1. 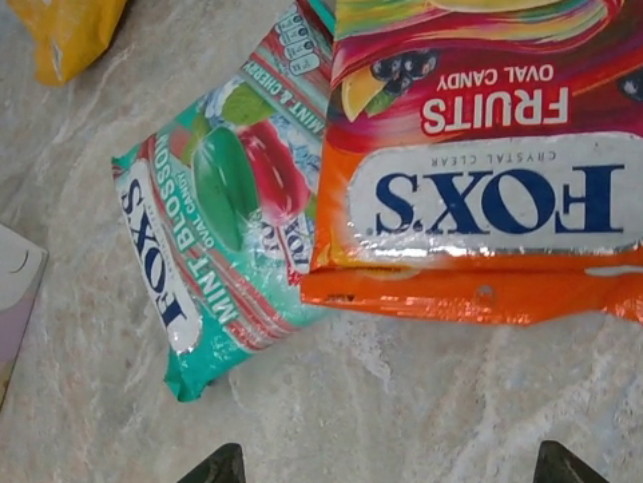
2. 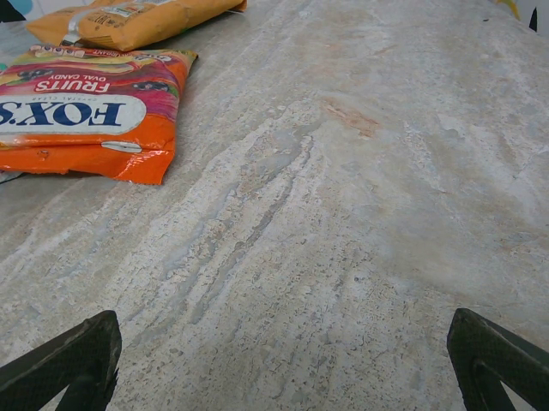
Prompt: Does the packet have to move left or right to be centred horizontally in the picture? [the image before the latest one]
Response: left

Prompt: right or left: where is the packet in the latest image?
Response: left

